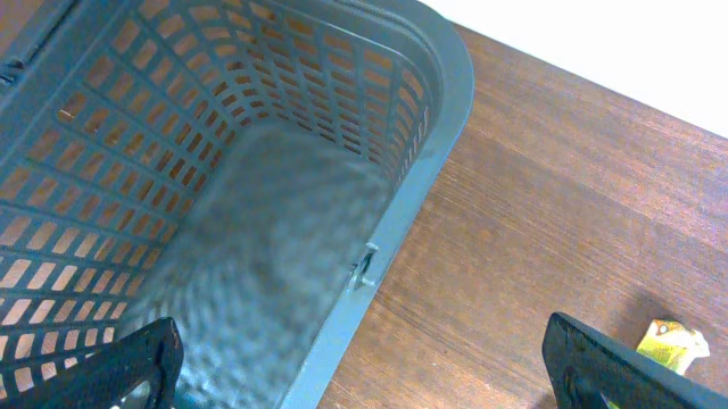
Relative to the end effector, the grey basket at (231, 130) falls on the left.
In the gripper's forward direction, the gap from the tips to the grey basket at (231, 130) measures 40.3 centimeters.
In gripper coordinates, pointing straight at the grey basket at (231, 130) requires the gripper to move down.
